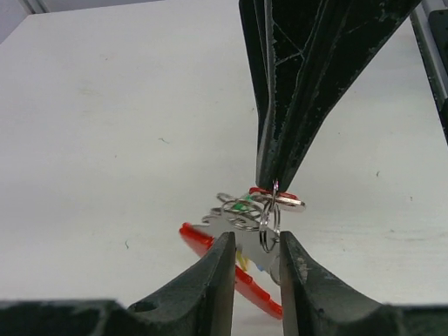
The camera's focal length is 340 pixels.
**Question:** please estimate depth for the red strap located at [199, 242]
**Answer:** approx. 7.5in

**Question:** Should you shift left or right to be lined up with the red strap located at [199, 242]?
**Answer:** left

